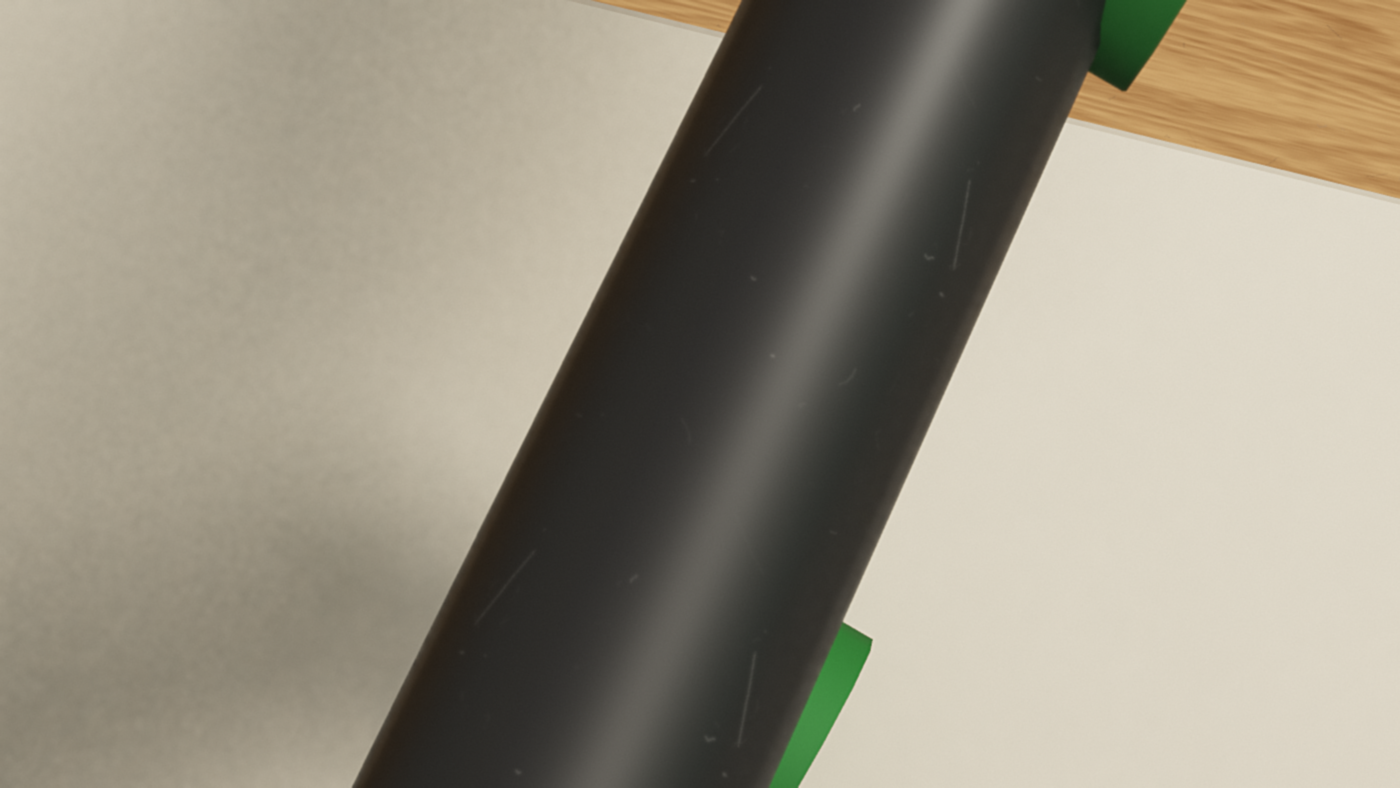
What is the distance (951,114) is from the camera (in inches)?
14.88

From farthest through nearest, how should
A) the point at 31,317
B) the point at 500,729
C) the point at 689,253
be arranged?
1. the point at 31,317
2. the point at 689,253
3. the point at 500,729

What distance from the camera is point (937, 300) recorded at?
37.6cm

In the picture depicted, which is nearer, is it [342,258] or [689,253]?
[689,253]

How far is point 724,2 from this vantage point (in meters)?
1.567

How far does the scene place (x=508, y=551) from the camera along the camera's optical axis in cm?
36.1

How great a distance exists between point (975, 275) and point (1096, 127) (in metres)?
0.431

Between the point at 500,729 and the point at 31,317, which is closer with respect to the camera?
the point at 500,729

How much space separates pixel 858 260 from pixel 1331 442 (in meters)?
0.452

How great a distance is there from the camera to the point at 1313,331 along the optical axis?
0.799 metres

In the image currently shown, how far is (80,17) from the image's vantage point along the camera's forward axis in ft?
2.620

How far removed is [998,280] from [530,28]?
13.8 centimetres

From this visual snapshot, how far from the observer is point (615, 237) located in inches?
31.36

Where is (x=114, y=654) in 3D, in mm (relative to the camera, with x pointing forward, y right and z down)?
(782, -149, 66)

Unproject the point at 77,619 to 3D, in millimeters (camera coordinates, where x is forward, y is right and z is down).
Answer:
(783, -158, 57)

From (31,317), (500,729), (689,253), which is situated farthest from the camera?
(31,317)

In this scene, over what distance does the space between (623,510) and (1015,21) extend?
0.082 metres

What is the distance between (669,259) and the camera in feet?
1.221

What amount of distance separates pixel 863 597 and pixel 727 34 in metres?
0.405

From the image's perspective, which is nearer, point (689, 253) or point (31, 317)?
point (689, 253)

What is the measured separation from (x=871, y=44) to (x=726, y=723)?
86 millimetres

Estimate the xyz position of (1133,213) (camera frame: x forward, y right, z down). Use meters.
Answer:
(0.801, 0.113, -0.047)

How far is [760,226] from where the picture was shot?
370mm
